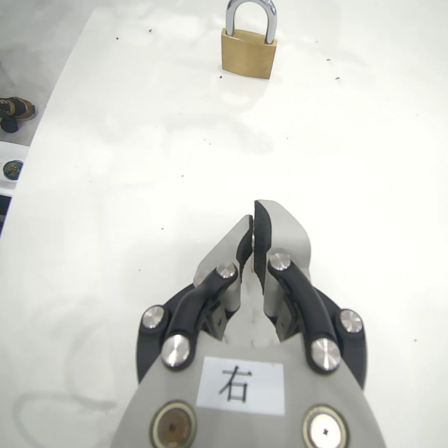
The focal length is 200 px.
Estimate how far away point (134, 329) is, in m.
0.127
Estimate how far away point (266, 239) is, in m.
0.097
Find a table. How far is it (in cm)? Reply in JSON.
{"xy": [392, 169], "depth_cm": 17.0}
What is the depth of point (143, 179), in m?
0.152
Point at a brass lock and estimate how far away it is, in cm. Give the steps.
Location: (248, 55)
Edge pixels: (221, 39), (277, 39)
Apparent span = 277 − 221 = 56 px
Physical span ≈ 4.6 cm
Distance from the camera = focal length × physical span / apparent span = 200 × 4.6 / 56 = 16.4 cm
